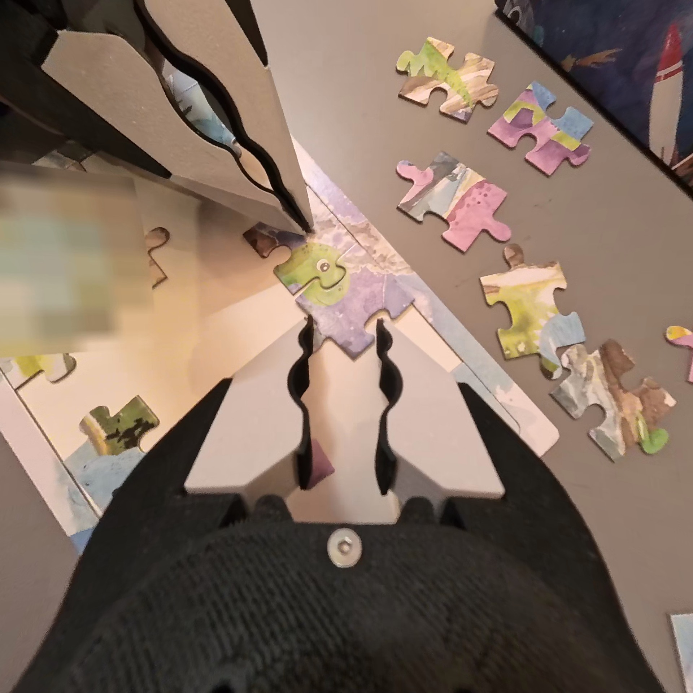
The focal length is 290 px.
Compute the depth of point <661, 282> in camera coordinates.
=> 16.1 centimeters.
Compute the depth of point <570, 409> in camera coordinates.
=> 15.1 centimeters.
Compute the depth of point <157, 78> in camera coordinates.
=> 10.2 centimeters.
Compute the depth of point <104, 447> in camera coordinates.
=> 14.5 centimeters.
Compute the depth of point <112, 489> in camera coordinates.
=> 14.2 centimeters.
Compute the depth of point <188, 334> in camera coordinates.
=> 15.4 centimeters.
